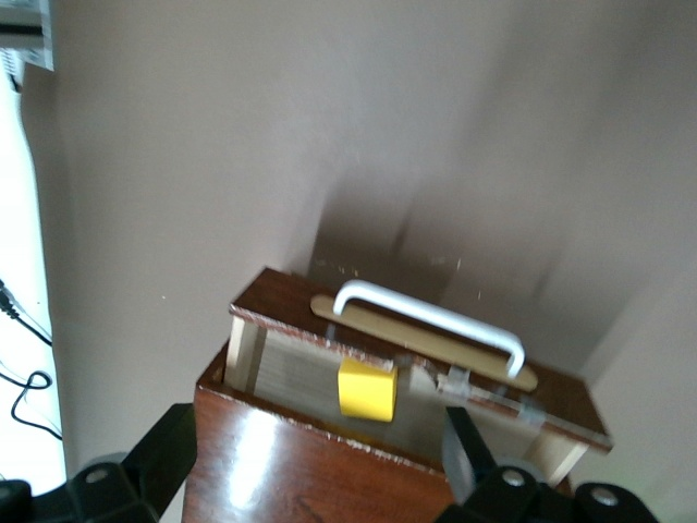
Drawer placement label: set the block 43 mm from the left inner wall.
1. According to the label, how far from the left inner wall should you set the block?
The label says to set the block 43 mm from the left inner wall.
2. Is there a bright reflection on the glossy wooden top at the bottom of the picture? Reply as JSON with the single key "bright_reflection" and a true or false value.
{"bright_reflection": true}
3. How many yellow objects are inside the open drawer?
One
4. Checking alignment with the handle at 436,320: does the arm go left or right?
right
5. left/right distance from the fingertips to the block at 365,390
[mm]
26 millimetres to the right
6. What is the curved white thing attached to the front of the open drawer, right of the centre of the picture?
A drawer handle
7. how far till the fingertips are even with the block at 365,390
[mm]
approx. 209 millimetres
